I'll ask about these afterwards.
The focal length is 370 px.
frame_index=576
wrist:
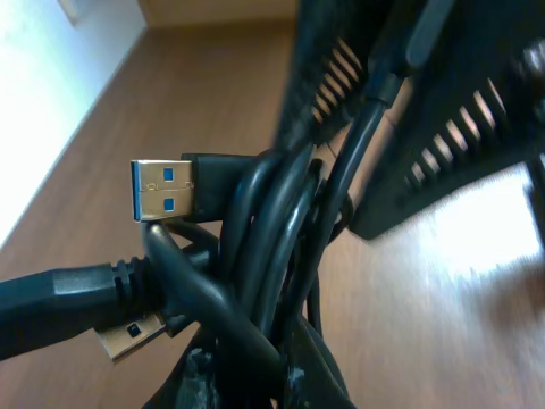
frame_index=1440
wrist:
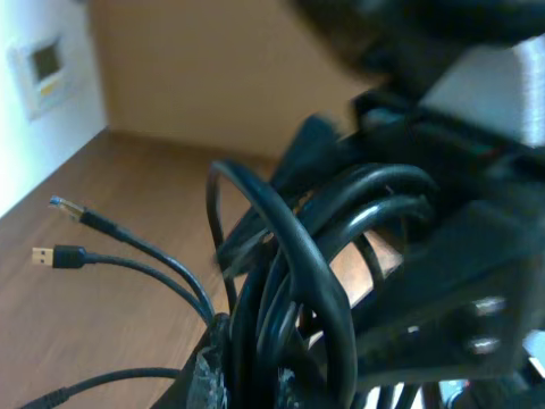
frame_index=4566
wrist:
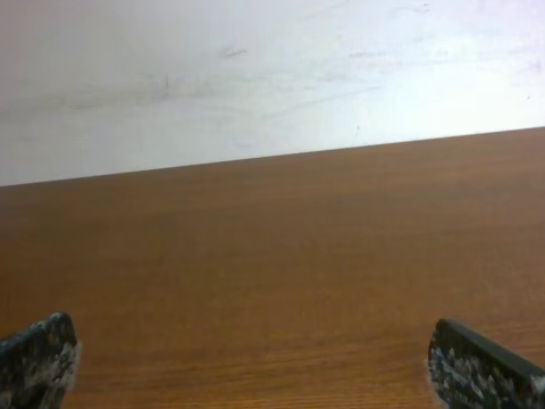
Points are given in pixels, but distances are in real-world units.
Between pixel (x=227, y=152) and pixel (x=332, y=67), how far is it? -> 215 mm
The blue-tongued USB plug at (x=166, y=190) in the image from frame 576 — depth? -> 85 mm
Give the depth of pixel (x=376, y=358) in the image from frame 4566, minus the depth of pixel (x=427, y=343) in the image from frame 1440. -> 154 mm
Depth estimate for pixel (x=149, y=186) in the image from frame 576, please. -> 82 mm
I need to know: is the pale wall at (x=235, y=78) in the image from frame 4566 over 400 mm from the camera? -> Yes
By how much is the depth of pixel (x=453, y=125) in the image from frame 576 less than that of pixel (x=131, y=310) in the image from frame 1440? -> 425 mm
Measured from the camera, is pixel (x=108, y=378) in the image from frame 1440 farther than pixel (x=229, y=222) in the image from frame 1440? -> No
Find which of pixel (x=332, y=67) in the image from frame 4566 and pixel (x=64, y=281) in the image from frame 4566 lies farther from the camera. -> Pixel (x=332, y=67) in the image from frame 4566
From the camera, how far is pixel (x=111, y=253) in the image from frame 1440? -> 612 mm
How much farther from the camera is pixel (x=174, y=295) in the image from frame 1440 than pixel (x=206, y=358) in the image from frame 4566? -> 272 mm
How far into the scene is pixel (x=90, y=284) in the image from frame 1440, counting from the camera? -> 561 mm
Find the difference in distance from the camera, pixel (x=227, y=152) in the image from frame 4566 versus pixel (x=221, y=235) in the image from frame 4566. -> 188 mm
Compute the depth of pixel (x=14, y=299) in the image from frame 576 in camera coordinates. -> 77 mm
